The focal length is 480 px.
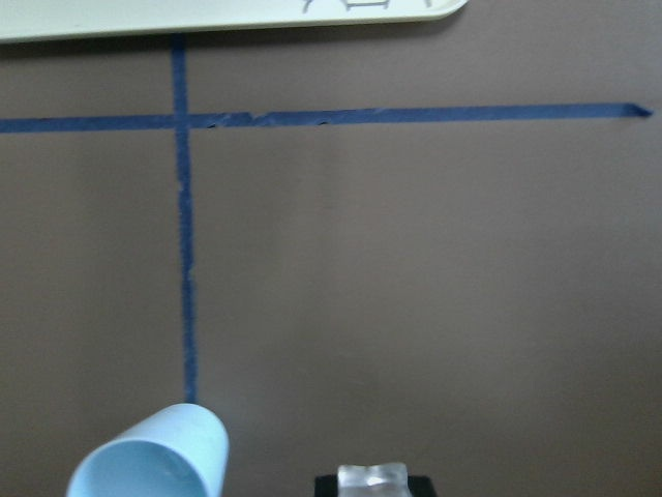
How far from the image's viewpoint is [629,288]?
0.32m

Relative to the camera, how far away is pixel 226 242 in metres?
0.32

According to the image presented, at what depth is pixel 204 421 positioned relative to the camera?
11.66 inches

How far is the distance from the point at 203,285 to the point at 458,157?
0.623ft

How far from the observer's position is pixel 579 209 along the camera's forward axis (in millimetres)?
316

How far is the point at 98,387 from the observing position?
0.32 metres

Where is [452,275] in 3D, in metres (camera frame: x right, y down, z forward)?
(0.080, 0.019, 0.319)

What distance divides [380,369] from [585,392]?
0.456ft

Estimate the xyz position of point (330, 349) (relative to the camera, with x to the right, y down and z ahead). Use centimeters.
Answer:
(-0.1, 6.9, 32.1)

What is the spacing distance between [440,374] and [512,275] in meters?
0.08

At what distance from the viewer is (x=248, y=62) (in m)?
0.32

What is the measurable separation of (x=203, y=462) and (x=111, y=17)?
0.28 m

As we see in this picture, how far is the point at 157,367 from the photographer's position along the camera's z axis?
0.32 m

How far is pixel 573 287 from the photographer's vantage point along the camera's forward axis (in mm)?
318

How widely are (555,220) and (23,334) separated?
1.198 ft

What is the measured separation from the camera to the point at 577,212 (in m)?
0.32

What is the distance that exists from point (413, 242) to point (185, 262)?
15.2cm

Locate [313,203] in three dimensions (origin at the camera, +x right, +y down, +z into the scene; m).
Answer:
(-0.012, -0.029, 0.318)
